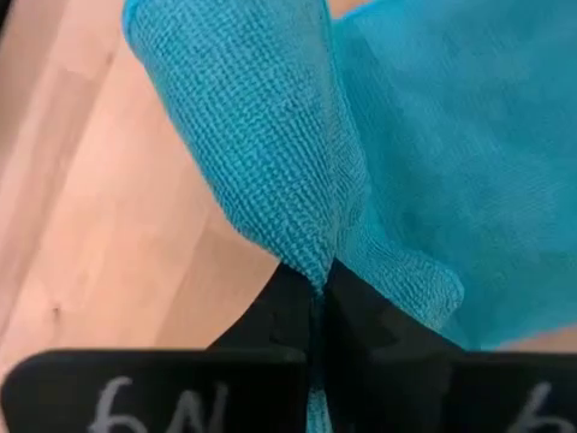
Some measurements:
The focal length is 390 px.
Between the point at (446,120) and the point at (233,181), the one lying at greater depth is the point at (446,120).
The nearer to the camera, of the point at (434,301) and the point at (220,83), is the point at (220,83).
The camera is separated from the point at (130,135) by 7.9 inches.
The distance between the lens and the point at (451,241) is 5.9 inches.
Looking through the camera, the point at (405,119) is about 6.2 inches away.
Between the point at (233,181) and the point at (446,120), the distance is 3.9 inches.
A string stretched from the point at (405,119) to the point at (434,301) would measure 2.8 inches.
The point at (130,135) lies at a distance from the point at (220,83) of about 4.8 inches.
